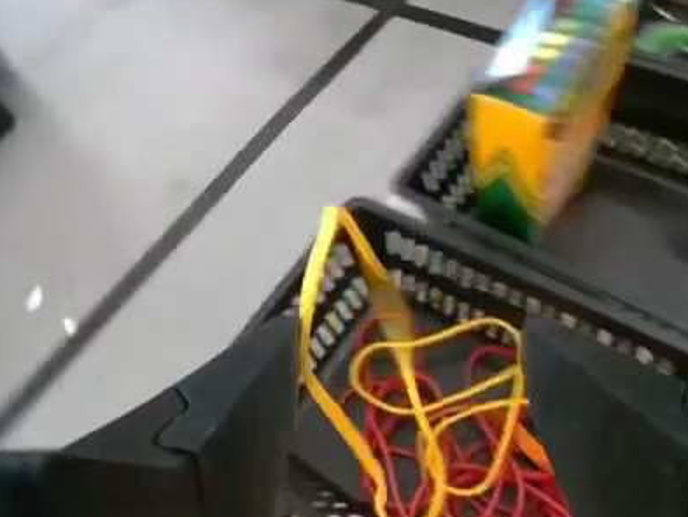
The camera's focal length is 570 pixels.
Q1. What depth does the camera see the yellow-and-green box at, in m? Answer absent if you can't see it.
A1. 0.18

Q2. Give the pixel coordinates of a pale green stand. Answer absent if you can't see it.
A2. absent

